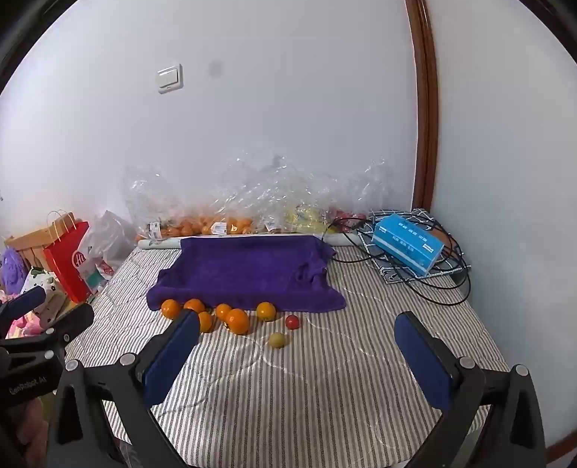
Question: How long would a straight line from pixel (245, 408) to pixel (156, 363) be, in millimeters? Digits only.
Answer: 256

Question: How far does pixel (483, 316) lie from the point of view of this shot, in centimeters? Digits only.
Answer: 36.9

